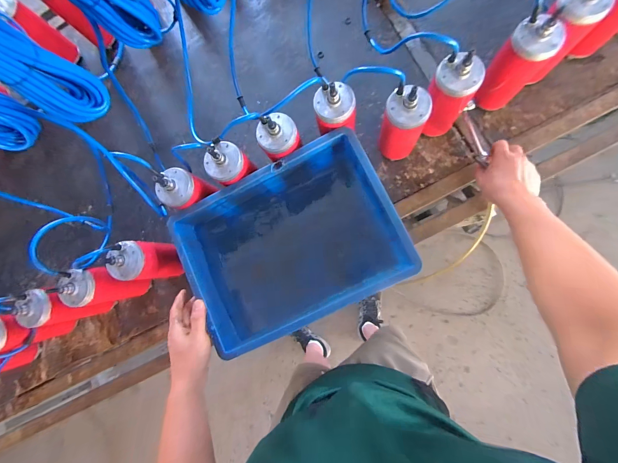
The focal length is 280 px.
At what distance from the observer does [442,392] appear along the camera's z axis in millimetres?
1237

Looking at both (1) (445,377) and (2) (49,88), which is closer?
(2) (49,88)

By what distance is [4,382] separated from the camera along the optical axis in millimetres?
721

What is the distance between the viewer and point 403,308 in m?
1.334

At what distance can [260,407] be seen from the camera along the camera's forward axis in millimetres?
1349

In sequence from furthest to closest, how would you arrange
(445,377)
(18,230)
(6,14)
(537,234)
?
1. (445,377)
2. (18,230)
3. (6,14)
4. (537,234)

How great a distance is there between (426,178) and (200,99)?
601 millimetres

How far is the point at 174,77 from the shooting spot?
2.458 feet

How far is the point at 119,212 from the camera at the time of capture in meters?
0.686

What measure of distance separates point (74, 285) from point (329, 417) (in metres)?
0.526

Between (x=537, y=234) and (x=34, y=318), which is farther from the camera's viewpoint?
(x=34, y=318)

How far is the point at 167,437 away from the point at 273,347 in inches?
40.46

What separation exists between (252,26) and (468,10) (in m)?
0.509

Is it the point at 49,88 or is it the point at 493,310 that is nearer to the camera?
the point at 49,88

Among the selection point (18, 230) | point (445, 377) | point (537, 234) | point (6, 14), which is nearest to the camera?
point (537, 234)

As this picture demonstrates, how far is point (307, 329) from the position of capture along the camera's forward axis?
1324mm

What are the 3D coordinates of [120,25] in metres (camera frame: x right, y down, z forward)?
(-0.220, -0.240, 0.323)

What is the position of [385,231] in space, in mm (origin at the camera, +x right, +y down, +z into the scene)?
(152, -1, 554)

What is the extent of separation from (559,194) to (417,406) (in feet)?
4.284

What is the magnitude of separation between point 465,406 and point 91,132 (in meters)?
1.677

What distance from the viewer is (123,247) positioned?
51.7 centimetres

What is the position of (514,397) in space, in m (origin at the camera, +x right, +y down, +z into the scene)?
(0.882, 0.714, 1.195)

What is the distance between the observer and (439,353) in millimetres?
1282
